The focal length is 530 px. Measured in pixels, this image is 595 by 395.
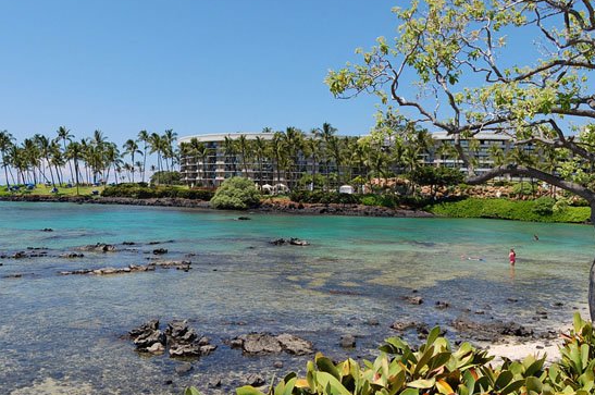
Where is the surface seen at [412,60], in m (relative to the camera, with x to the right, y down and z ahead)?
(2.29, -2.71, 10.48)

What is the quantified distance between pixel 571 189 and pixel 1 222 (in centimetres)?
6740

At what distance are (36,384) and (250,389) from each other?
33.8ft

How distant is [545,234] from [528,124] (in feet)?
195

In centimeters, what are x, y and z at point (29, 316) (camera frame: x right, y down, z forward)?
(-897, 400, 1832)

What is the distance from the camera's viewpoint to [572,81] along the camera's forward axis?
34.3 ft

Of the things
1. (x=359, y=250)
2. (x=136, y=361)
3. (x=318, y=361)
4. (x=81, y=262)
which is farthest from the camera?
(x=359, y=250)

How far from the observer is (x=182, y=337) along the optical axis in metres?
14.7

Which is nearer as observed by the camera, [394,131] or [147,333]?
[394,131]

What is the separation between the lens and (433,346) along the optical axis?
13.1 feet

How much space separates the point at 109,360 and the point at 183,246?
29.1 m

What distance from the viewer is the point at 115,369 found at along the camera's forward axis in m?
12.6

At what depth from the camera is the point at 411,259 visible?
35.8 meters

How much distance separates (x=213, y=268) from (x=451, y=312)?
15311mm

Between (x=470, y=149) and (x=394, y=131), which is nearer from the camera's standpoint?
(x=394, y=131)

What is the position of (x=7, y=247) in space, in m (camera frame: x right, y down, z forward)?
(-20.87, 3.63, 39.39)

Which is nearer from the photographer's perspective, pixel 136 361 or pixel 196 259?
pixel 136 361

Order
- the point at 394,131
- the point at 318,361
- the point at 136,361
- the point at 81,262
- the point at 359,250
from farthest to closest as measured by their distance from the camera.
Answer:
the point at 359,250 > the point at 81,262 > the point at 136,361 > the point at 394,131 > the point at 318,361

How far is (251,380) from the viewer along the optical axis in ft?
37.6

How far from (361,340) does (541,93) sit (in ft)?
29.8

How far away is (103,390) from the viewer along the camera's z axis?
11.2 m

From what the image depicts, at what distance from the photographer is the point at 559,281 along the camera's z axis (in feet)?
89.5

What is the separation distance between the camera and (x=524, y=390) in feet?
11.9
